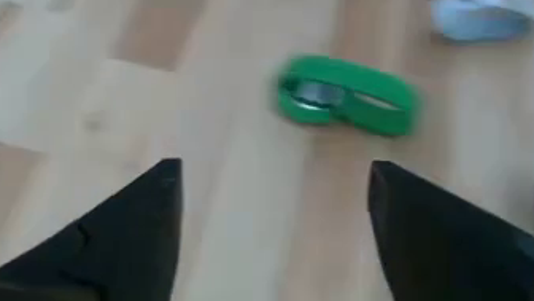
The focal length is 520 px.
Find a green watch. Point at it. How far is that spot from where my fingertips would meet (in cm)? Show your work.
Where the fingertips would meet: pixel (278, 182), depth ≈ 10.9 cm
Green watch: pixel (331, 89), depth ≈ 29.5 cm
Forward = object depth - fingertip depth = 29.5 - 10.9 = 18.6 cm
Right of the fingertips ≈ 4.8 cm
Down from the fingertips ≈ -2.1 cm
Total distance = sqrt(forward^2 + right^2 + down^2) = sqrt(18.6^2 + 4.8^2 + (-2.1)^2) = 19.3 cm
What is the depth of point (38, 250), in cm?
6.7
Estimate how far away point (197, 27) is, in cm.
34.6
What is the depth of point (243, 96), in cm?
31.6
